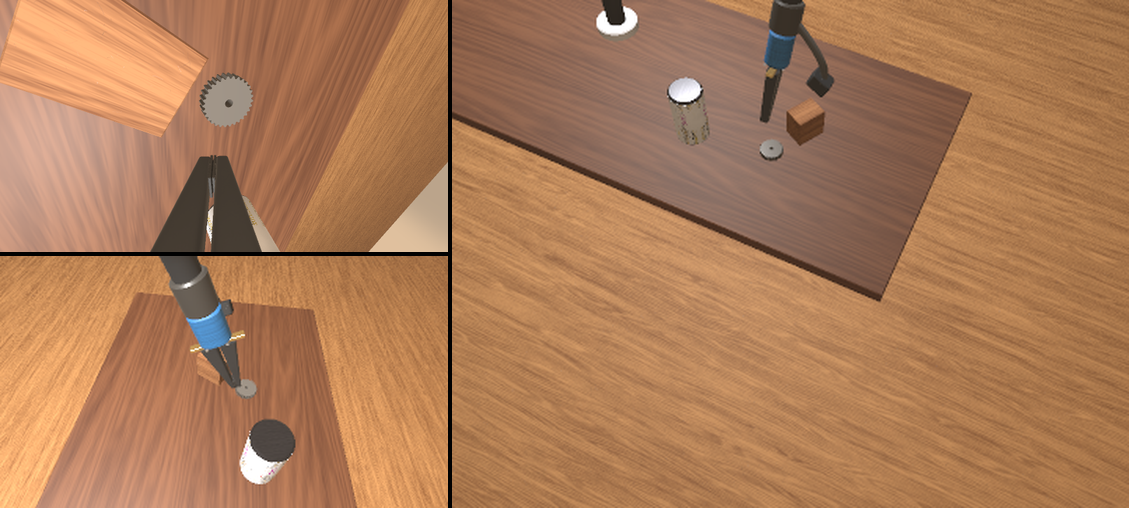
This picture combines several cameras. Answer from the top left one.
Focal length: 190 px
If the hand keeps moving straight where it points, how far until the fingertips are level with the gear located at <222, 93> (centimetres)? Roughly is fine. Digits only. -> 4
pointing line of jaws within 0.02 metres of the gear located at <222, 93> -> no
